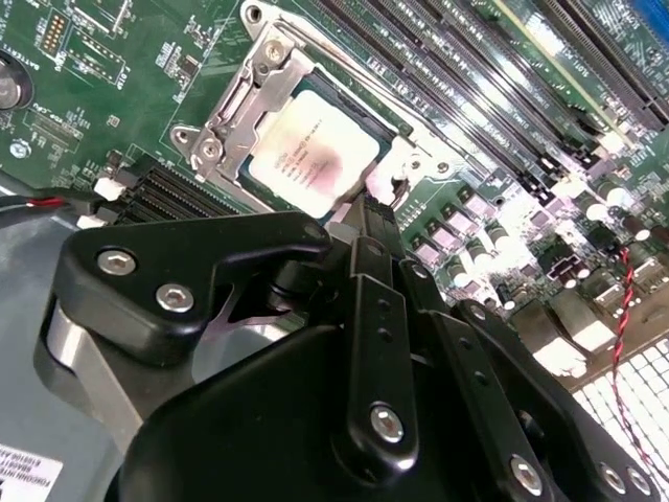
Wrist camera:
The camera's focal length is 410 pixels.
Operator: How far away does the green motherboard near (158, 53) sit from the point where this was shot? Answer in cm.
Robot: The camera is 15.3 centimetres from the green motherboard near (158, 53).
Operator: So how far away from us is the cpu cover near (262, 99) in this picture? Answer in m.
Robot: Looks like 0.154 metres.
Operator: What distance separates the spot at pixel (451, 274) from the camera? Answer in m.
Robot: I'd say 0.200 metres.
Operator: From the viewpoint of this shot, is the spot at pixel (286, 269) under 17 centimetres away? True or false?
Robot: true
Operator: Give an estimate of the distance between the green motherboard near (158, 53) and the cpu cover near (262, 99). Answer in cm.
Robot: That's roughly 4.2 centimetres.
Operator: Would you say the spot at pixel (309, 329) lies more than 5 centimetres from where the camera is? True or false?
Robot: true
